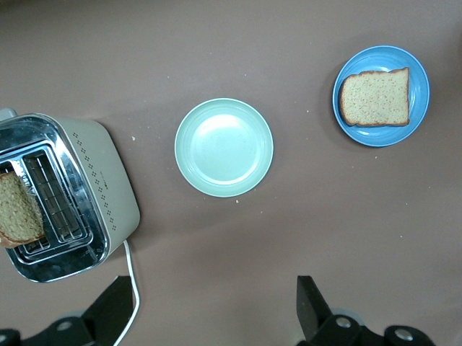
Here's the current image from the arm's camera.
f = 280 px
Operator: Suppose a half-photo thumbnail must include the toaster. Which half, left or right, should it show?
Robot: left
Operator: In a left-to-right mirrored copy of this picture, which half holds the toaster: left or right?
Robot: right
